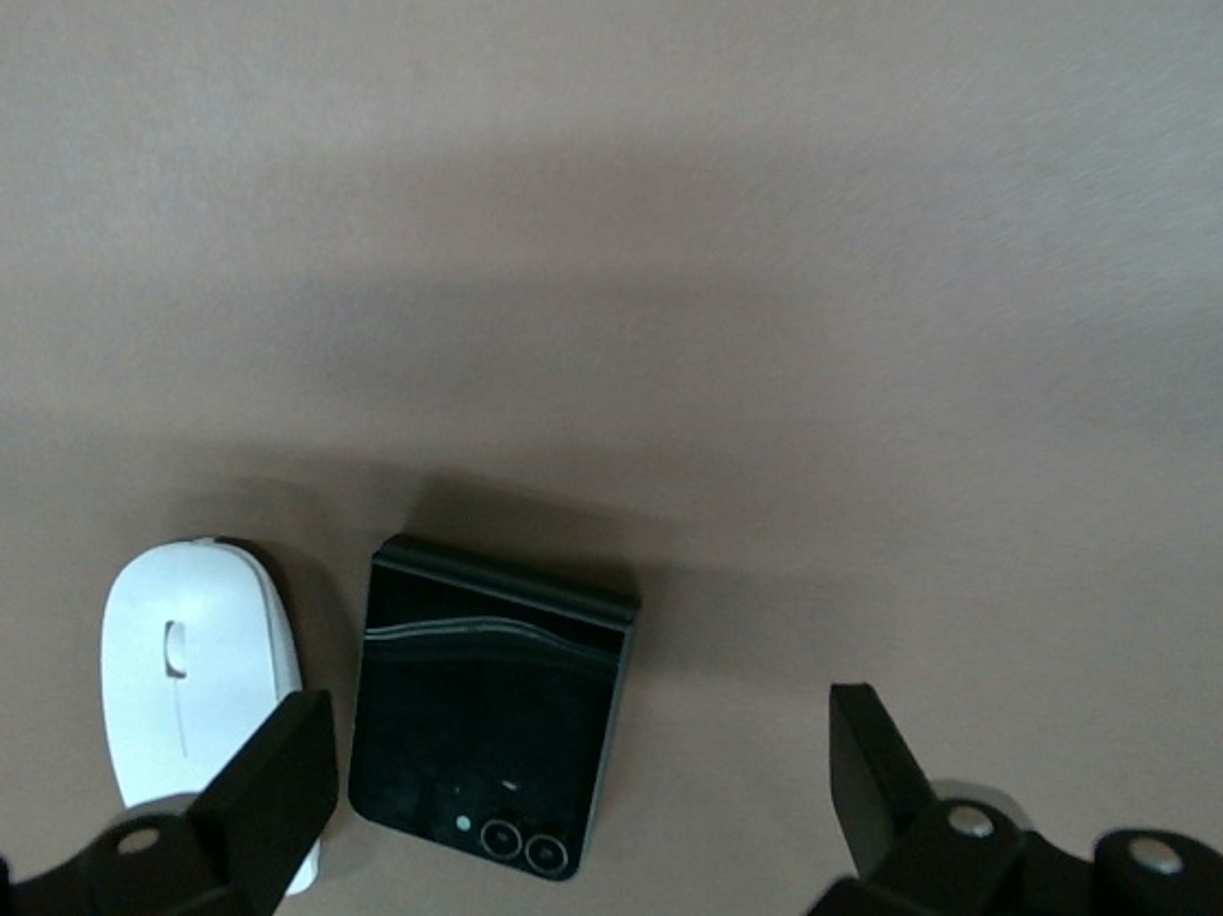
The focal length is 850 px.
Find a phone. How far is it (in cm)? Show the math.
Pixel: (497, 736)
Opposite edges: (360, 679), (607, 740)
Size in pixels = sqrt((607 - 360)^2 + (740 - 679)^2) = 254 px
Actual size: about 6.8 cm
Distance = focal length * actual size / size in pixels = 850 * 6.8 / 254 = 22.8 cm
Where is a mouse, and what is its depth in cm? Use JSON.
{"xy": [194, 688], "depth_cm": 22.6}
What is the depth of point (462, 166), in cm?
21.3
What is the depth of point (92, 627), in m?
0.258
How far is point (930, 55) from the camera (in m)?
0.190
